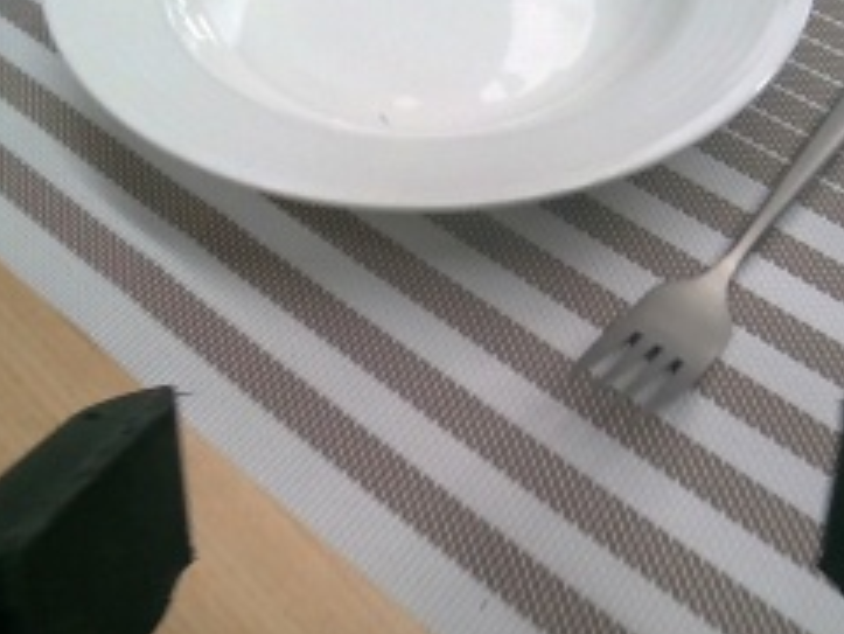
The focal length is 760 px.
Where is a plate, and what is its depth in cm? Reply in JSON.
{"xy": [432, 47], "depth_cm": 22.8}
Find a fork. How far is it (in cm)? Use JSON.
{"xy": [751, 225], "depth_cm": 20.0}
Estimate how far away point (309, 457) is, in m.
0.176
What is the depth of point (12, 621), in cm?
6.1
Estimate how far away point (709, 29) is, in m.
0.197
